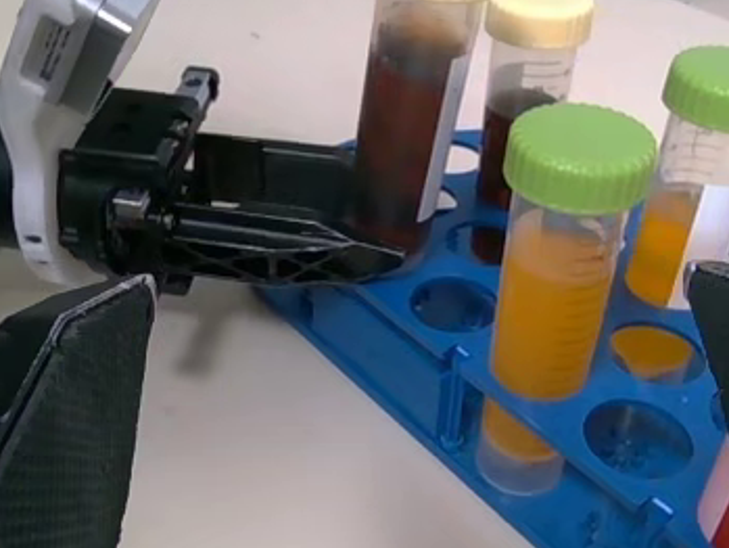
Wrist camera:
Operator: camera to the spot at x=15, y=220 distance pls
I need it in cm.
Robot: about 24.5 centimeters
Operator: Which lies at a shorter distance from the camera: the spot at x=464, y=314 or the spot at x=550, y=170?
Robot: the spot at x=550, y=170
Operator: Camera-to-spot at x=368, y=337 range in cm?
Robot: about 26.7 centimeters
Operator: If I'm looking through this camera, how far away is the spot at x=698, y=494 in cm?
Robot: about 19.8 centimeters
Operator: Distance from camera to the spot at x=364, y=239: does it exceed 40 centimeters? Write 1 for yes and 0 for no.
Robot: 0
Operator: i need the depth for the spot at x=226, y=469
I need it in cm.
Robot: about 25.7 centimeters
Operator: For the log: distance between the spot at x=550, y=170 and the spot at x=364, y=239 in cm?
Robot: about 8.4 centimeters
